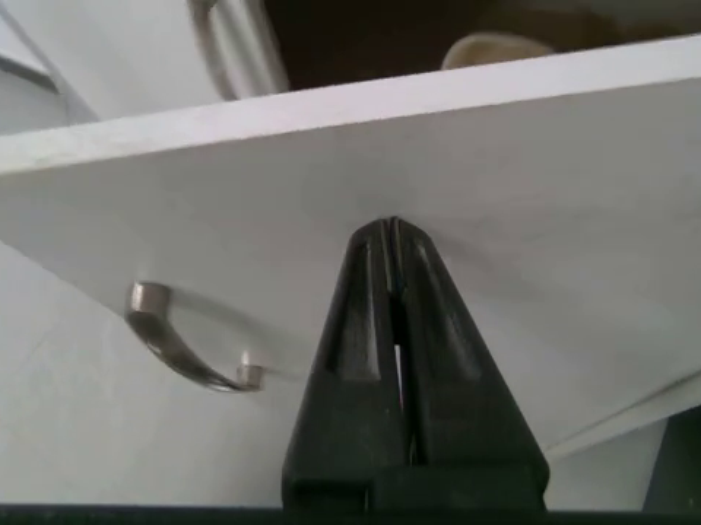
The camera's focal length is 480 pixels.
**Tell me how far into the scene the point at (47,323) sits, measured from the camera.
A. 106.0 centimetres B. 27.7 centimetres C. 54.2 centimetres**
A. 106.0 centimetres

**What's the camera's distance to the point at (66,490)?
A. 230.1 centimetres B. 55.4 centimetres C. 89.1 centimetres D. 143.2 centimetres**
C. 89.1 centimetres

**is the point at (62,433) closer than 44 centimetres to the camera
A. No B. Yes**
A. No

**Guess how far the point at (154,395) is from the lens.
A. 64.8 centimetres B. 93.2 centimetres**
B. 93.2 centimetres

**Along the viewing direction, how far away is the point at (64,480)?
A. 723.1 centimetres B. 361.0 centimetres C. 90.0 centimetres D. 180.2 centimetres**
C. 90.0 centimetres

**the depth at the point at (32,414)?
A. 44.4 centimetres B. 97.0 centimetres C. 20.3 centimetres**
B. 97.0 centimetres

